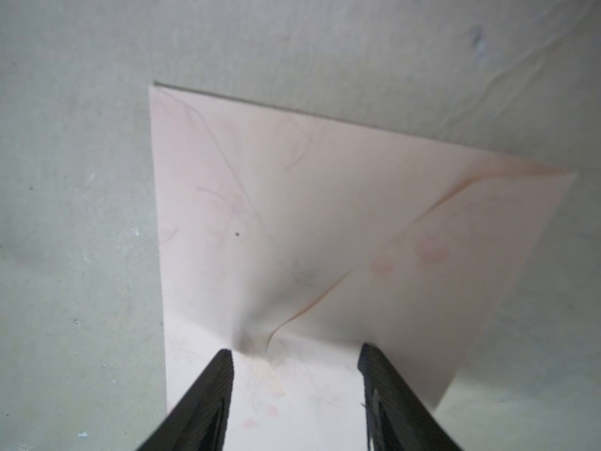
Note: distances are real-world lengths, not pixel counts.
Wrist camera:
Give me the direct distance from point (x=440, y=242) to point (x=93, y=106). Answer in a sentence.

Point (x=93, y=106) lies at a distance from point (x=440, y=242) of about 4.5 inches.

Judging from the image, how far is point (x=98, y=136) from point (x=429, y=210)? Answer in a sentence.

A string stretched from point (x=98, y=136) to point (x=429, y=210) would measure 4.2 inches.

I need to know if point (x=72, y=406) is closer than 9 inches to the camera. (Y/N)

Y.

